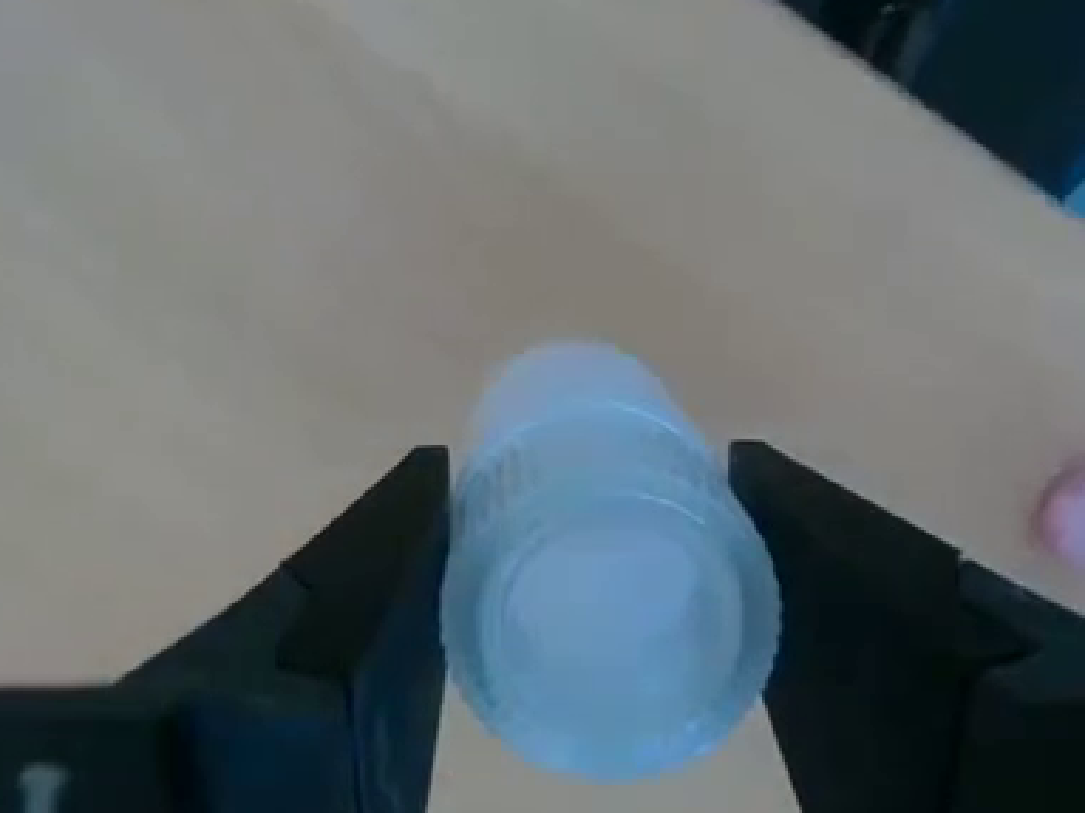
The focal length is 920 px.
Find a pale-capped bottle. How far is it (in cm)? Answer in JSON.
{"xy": [584, 584], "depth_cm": 8.1}
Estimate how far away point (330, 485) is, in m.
0.187
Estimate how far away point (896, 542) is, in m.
0.081
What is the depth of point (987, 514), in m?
0.181
